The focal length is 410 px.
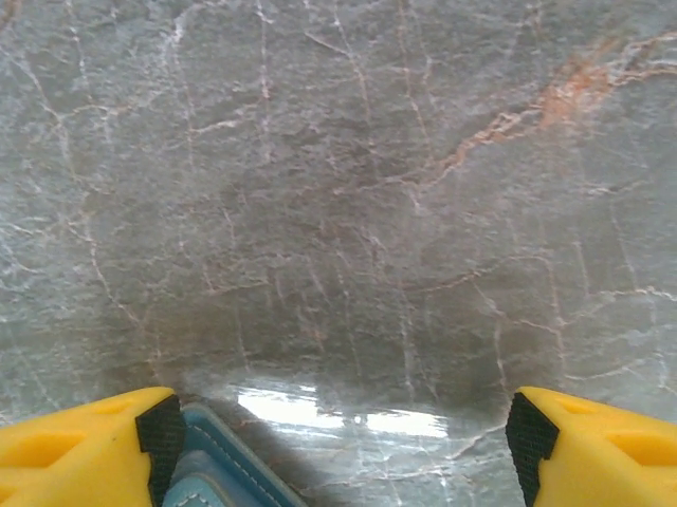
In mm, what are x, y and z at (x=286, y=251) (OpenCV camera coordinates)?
(-12, 0, 90)

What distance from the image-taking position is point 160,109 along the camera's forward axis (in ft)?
0.27

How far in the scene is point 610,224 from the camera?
0.09 metres

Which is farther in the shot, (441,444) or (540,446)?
(441,444)

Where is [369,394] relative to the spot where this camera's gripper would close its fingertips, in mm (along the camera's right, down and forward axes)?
(6, -1, 4)

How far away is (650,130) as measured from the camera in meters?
0.09

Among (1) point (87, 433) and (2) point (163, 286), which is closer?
(1) point (87, 433)

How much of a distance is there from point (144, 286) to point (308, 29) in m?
0.06

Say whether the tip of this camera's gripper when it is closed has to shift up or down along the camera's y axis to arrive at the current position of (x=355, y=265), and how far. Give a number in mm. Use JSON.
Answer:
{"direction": "up", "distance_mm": 32}

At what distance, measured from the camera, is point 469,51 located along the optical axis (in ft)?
0.27

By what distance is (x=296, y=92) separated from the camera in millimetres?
83

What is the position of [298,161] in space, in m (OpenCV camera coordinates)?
(-0.009, -0.018, 0.086)

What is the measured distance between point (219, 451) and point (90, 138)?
2.96 inches

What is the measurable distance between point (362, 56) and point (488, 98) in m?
0.03

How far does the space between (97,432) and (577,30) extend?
116mm

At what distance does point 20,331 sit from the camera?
0.09 meters

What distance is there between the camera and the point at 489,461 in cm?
10.1

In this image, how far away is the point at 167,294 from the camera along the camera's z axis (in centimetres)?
9.1

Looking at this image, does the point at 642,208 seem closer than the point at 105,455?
No

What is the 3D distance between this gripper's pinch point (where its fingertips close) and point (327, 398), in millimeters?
5

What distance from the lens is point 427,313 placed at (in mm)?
93

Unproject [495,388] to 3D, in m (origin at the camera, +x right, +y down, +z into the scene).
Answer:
(0.036, 0.033, 0.097)

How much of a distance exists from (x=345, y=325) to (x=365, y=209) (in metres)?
0.03

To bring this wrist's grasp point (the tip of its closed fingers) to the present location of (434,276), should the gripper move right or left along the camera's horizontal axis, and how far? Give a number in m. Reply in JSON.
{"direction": "right", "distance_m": 0.020}
